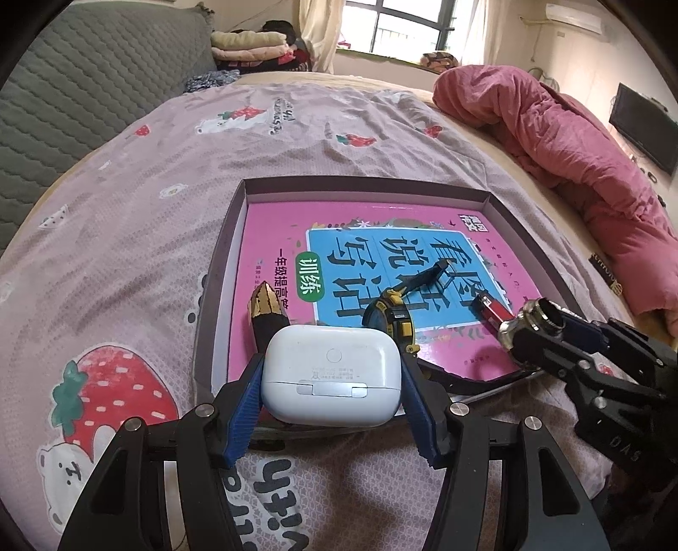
sensor-to-spot at (479,129) distance:
29.2 in
sensor-to-spot at (470,105) distance:
25.7 in
camera depth of the spot at (398,385):
3.9 in
the spot at (357,221) or the spot at (357,451) in front:
the spot at (357,451)
farthest of the spot at (398,150) and the spot at (254,420):
the spot at (398,150)
estimated 3D distance, the spot at (254,420) to the spot at (398,385):
2.3 in
